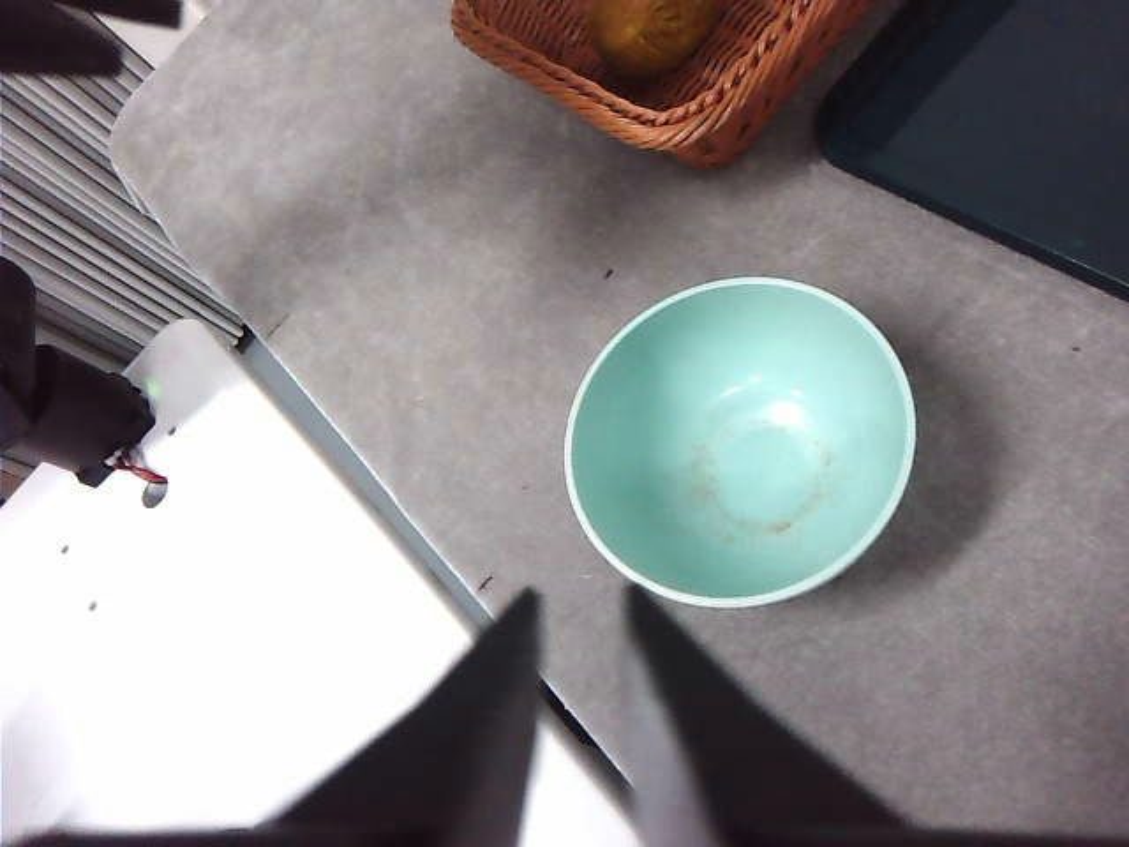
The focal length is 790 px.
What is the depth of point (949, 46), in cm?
35.5
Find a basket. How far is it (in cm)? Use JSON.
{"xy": [706, 97], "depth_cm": 32.1}
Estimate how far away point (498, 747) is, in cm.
8.4
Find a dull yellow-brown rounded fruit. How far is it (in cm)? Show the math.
Location: (651, 27)
Opposite edges: (591, 39), (704, 39)
Apparent size = 704 - 591 = 113 px
Physical size: about 5.5 cm
Distance = focal length * physical size / apparent size = 790 * 5.5 / 113 = 38.5 cm
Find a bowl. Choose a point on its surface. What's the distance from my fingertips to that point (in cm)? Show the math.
Where the fingertips would meet: at (584, 612), depth: about 12.3 cm
Bowl: at (741, 442), depth: about 32.6 cm
Forward = object depth - fingertip depth = 32.6 - 12.3 = 20.3 cm
Right of the fingertips: about 6.6 cm
Down from the fingertips: about -2.1 cm
Distance = sqrt(forward^2 + right^2 + down^2) = sqrt(20.3^2 + 6.6^2 + (-2.1)^2) = 21.4 cm
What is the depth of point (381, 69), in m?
0.528
